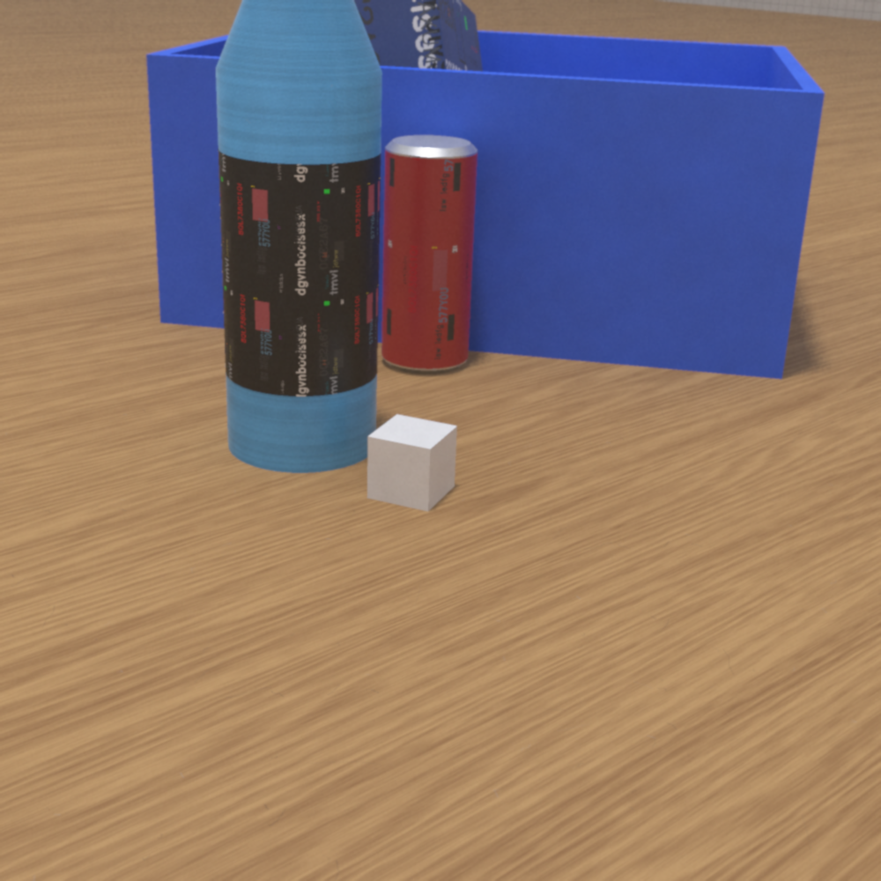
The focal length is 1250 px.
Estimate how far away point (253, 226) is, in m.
0.569
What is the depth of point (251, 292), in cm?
58.2
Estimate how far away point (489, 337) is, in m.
0.788
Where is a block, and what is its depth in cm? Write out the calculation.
Pixel: (411, 462)
Edge pixels: (367, 454), (455, 471)
Apparent size = sqrt((455 - 367)^2 + (471 - 454)^2) = 90 px
Real size: about 4.4 cm
Distance = focal length * real size / apparent size = 1250 * 4.4 / 90 = 61.1 cm
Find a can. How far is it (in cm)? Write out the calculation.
Pixel: (427, 252)
Edge pixels: (426, 374), (431, 136)
Apparent size = sqrt((431 - 426)^2 + (374 - 136)^2) = 238 px
Real size: about 13.8 cm
Distance = focal length * real size / apparent size = 1250 * 13.8 / 238 = 72.5 cm
